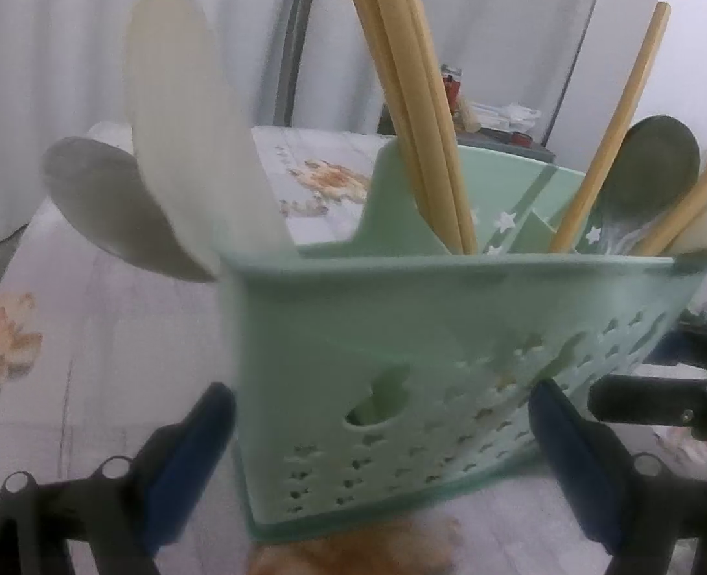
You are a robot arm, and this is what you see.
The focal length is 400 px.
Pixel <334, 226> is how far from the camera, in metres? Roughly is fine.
I'd estimate 0.35 metres.
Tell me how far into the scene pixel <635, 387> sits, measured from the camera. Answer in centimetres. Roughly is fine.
12 centimetres, roughly.
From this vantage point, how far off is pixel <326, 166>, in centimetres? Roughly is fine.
Looks like 47 centimetres.
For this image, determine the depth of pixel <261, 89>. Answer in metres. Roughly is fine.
The camera is 0.95 metres from pixel <261, 89>.
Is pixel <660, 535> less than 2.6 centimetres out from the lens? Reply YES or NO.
NO.
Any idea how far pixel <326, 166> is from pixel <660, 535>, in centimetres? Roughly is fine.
~47 centimetres
